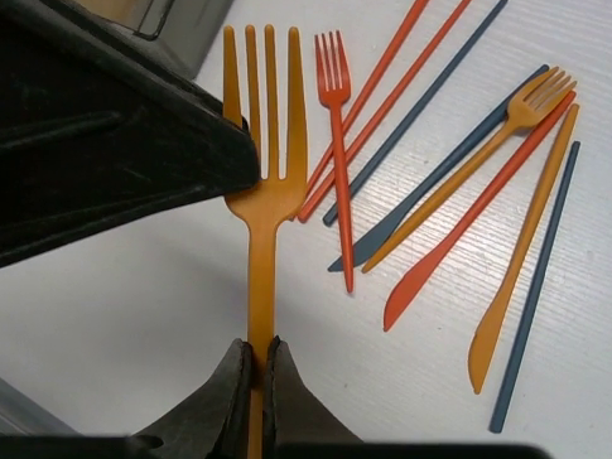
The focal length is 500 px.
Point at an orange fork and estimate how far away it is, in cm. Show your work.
Pixel: (331, 58)
Endpoints: (330, 33), (349, 291)
Size in the image = √((349 - 330)² + (291 - 33)²) = 259 px
True size ≈ 18.5 cm
Depth = focal length · true size / size in the image = 500 · 18.5 / 259 = 35.7 cm
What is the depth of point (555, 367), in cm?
30.2
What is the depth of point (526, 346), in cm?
30.6
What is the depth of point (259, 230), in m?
0.13
